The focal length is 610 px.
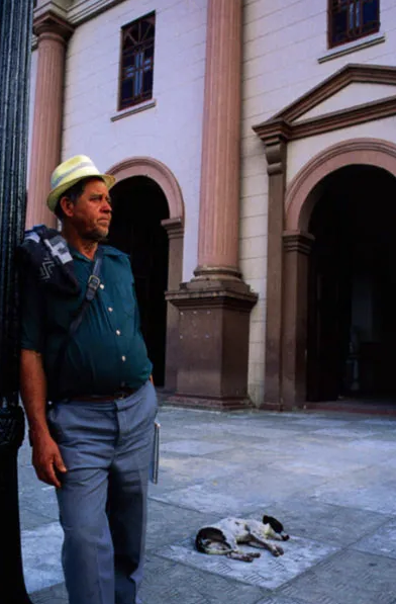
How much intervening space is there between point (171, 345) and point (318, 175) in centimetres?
425

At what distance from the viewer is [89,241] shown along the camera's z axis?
84.6 inches

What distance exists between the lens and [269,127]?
10.9m

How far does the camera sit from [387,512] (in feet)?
12.4

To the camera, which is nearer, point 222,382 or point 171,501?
point 171,501

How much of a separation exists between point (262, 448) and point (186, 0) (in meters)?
10.3

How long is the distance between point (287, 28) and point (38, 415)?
11.0 metres

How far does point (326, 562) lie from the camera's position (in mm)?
2899

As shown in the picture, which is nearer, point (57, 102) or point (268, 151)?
point (268, 151)

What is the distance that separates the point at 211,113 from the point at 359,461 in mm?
7627

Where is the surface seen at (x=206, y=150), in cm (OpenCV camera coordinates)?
(16, -277, 1123)

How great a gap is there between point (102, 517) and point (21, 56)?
1.54m

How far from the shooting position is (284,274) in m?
10.8

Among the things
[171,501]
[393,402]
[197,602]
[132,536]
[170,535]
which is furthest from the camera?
[393,402]

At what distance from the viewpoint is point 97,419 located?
1944 mm

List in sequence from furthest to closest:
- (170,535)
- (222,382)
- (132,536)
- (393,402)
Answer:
(393,402)
(222,382)
(170,535)
(132,536)

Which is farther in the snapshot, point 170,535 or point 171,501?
point 171,501

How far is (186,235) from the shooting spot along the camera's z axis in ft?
39.8

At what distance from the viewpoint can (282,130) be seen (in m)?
10.8

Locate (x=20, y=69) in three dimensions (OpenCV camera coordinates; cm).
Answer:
(-59, -78, 206)

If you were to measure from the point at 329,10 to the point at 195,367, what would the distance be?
668 cm

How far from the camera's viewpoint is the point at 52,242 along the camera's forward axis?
1.97 metres

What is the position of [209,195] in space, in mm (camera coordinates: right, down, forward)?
(208, -1902, 10984)
